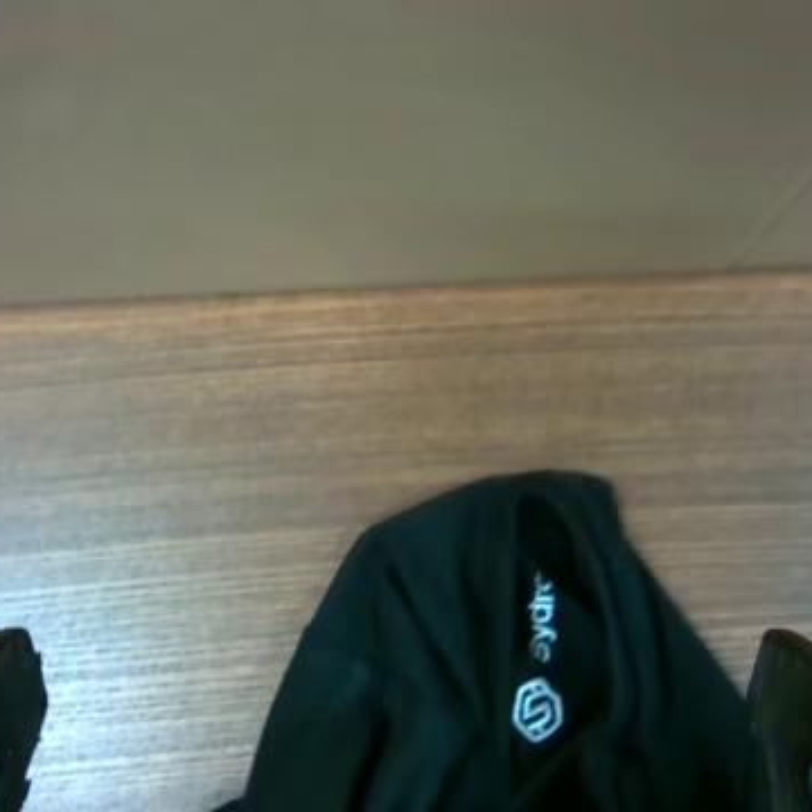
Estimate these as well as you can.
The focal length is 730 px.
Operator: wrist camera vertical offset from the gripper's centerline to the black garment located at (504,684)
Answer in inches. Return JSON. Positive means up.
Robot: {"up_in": -4.8}
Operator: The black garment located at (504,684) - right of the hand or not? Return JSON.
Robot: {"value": true}
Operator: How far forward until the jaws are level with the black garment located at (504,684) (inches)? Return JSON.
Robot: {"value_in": 4.4}
